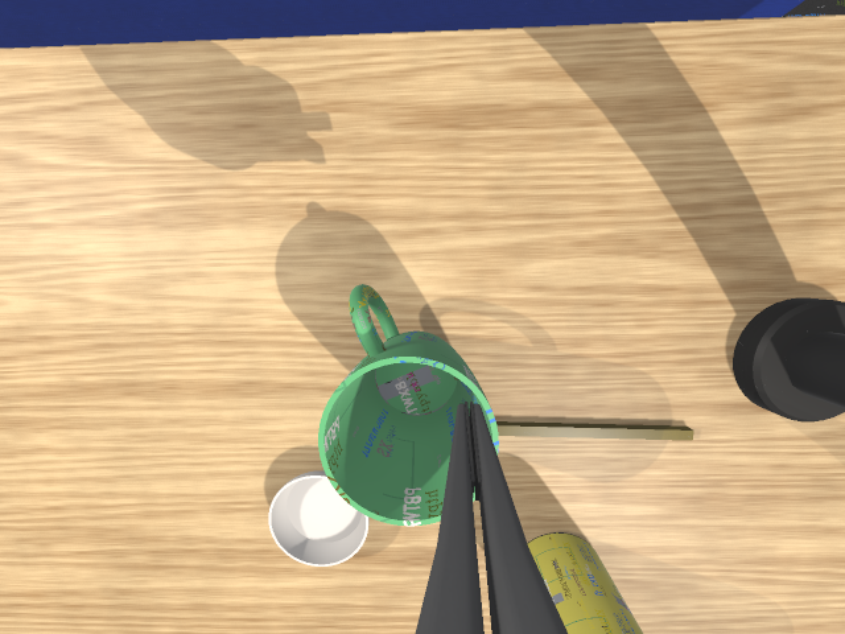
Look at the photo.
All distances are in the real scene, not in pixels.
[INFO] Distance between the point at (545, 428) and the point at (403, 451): 11.5 cm
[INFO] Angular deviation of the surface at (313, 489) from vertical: 90 degrees
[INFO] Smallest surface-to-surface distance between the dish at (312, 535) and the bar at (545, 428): 8.8 cm
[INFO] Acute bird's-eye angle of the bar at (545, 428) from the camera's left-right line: 1 degree
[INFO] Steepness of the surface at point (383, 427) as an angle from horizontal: 84 degrees
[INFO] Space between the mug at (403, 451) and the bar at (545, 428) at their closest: 1.3 cm
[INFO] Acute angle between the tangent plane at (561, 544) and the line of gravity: 0 degrees
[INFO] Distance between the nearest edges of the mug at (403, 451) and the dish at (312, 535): 5.9 cm
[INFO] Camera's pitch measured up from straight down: 8 degrees
